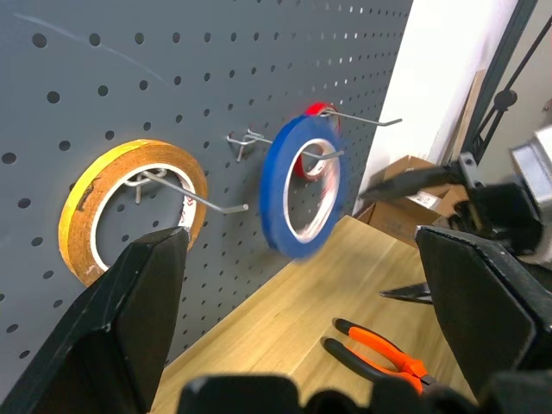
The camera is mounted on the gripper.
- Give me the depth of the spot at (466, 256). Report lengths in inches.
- 3.2in
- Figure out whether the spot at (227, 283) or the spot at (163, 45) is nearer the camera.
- the spot at (163, 45)
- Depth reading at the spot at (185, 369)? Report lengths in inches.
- 12.9in
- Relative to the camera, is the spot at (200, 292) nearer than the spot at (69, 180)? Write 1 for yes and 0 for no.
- 0
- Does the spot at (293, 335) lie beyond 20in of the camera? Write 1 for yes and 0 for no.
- 0
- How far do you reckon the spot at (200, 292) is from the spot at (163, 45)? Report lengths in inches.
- 8.6in
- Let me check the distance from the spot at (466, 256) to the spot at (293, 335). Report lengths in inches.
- 12.6in
